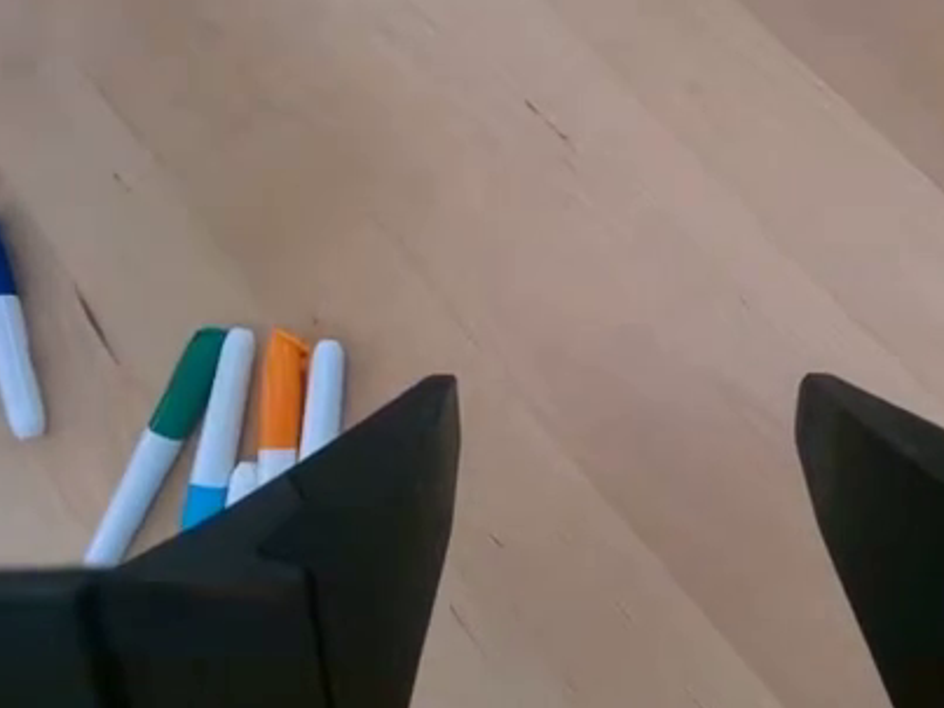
Does the orange-capped marker at (284, 373) have to be shifted right or left in the frame to come in line with the gripper?
Right.

Which way should the gripper move sideways to line up with the teal marker at (183, 399), left or right?
Left.

